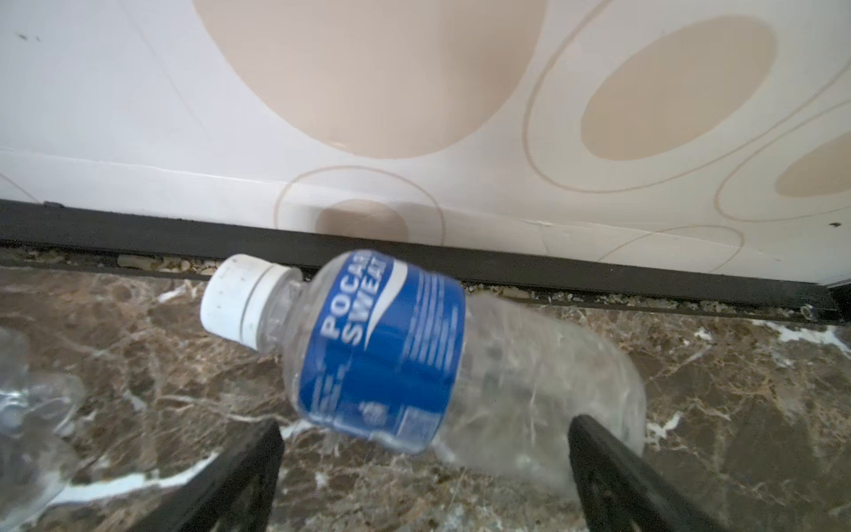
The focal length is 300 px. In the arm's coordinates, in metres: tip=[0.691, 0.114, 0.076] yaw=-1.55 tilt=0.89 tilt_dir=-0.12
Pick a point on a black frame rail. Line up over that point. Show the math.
Black frame rail: at (138, 240)
Going straight down, the gripper lands at: (421, 433)
Offset right in the image ≈ -0.141 m
Offset up in the image ≈ 0.084 m
Image right, in the arm's axes = (cos(yaw), sin(yaw)) = (cos(-1.55), sin(-1.55)) = (0.021, -1.000)
Image up, in the arm's axes = (-sin(yaw), cos(yaw)) = (1.000, 0.021)
Move = offset right · image right + offset up · image up = -0.141 · (0.021, -1.000) + 0.084 · (1.000, 0.021) = (0.081, 0.143) m
New position = tip + move = (0.691, 0.114) + (0.081, 0.143) = (0.772, 0.257) m
Distance to move = √(0.081² + 0.143²) = 0.164 m
Lined up to begin with (within 0.02 m)? 0.164 ≥ 0.02, so no
